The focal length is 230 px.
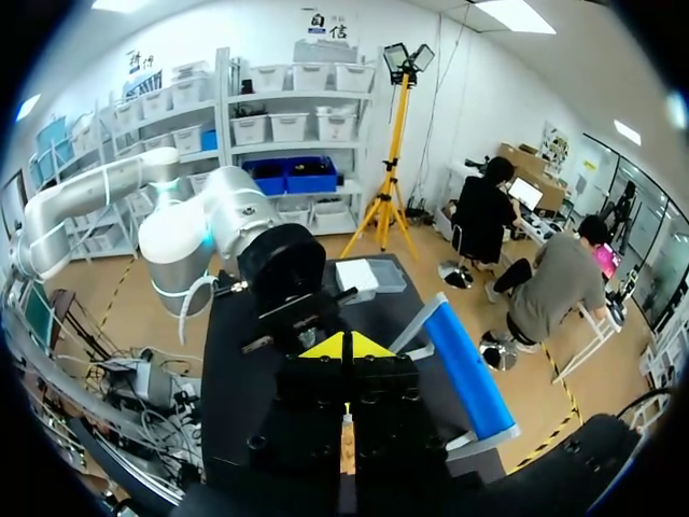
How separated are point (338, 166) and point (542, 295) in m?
2.15

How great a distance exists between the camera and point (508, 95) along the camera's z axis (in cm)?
195.9

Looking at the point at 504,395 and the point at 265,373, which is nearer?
the point at 265,373

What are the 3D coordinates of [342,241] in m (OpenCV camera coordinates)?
(-0.062, -0.097, 2.232)

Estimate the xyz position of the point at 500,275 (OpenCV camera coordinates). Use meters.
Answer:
(1.600, 0.249, 2.024)

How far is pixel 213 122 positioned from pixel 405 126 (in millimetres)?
1924

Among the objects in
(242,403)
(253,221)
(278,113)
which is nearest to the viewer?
(253,221)

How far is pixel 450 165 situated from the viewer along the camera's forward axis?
219.1cm

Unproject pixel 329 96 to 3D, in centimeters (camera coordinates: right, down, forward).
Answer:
(-14.4, -115.7, 140.8)

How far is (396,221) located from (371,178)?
1.885 ft

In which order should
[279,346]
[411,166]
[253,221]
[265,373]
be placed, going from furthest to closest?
[411,166] → [265,373] → [253,221] → [279,346]

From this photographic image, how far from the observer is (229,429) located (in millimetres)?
352

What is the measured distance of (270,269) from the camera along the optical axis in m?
0.17

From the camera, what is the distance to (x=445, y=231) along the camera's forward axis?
8.081 ft

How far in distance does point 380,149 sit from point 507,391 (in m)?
2.49

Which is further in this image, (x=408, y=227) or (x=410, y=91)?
(x=408, y=227)

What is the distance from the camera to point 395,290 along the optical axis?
72.3cm

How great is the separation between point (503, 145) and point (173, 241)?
3.44 meters

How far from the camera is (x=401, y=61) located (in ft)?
4.12

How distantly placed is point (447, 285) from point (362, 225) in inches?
36.76

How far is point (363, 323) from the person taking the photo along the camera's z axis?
2.118ft

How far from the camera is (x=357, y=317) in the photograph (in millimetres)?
662

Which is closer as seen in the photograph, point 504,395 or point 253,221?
point 253,221
